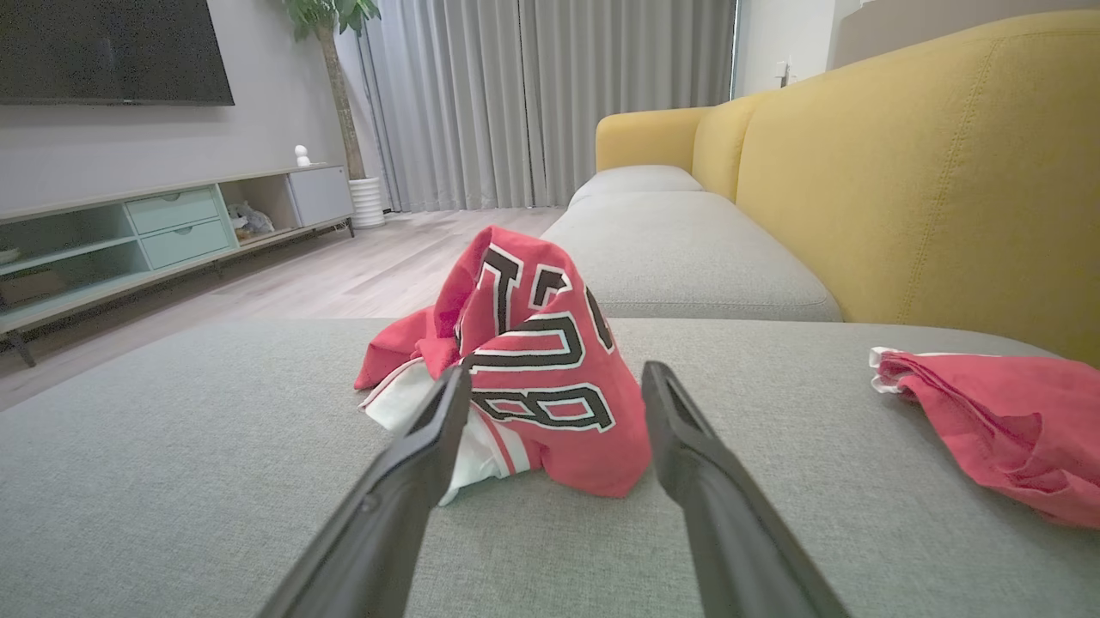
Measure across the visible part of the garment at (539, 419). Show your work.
Physical size: about 14.2 cm
Edges: (438, 299), (603, 495)
Size in the image = sqrt((603 - 438)^2 + (495 - 299)^2) = 256 px
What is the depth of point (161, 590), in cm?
20.9
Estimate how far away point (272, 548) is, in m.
0.225
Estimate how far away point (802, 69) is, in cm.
170.2
